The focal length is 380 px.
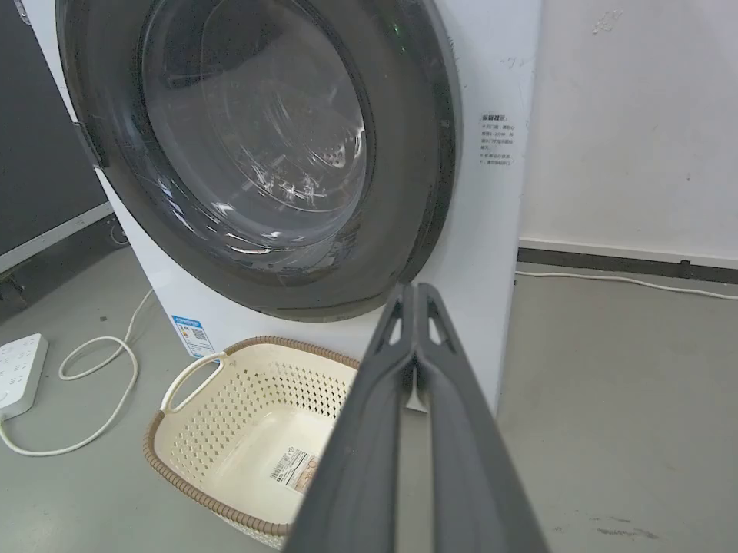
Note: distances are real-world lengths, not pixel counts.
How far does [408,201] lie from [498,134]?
10.4cm

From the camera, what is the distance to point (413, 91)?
1.021 feet

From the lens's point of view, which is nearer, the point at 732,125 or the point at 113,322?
the point at 732,125

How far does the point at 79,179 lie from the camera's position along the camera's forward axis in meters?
1.15

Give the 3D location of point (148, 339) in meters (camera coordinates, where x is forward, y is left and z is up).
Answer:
(0.921, 0.514, -0.149)

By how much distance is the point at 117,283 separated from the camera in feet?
3.84

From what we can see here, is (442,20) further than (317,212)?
No

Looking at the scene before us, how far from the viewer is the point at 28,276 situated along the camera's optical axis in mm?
1268

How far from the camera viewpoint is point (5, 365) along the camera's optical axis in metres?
0.87

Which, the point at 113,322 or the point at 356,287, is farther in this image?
the point at 113,322

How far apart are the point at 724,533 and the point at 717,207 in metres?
0.65

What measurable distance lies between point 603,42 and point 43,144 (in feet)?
4.51

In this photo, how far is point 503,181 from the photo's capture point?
0.36 m

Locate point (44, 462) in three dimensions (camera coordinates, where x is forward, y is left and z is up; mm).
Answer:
(676, 562, -324)

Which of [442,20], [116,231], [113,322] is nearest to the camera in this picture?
[442,20]

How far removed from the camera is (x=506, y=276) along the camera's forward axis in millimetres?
413

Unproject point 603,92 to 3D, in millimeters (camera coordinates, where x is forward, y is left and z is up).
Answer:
(708, -473, 375)

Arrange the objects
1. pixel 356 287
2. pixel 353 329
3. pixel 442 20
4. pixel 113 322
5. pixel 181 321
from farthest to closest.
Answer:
1. pixel 113 322
2. pixel 181 321
3. pixel 353 329
4. pixel 356 287
5. pixel 442 20

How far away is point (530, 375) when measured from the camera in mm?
691

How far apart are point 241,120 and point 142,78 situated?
0.12 metres

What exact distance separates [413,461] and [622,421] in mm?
357

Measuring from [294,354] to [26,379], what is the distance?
0.63 m

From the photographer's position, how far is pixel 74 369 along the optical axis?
87.0cm
